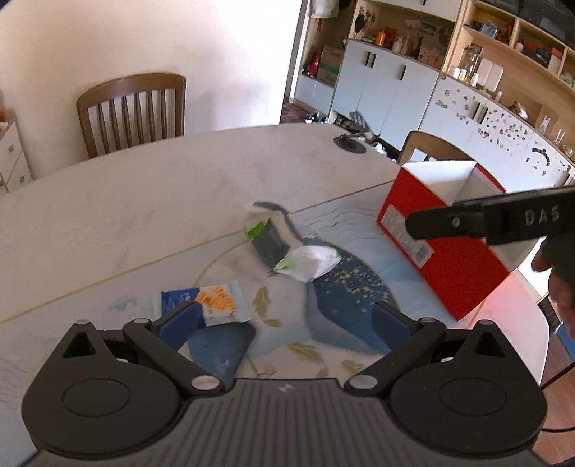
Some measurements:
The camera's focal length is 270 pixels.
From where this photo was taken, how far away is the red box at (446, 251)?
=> 0.305 m
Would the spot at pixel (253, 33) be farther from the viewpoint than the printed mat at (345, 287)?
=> yep
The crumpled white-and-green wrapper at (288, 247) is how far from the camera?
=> 0.284 m
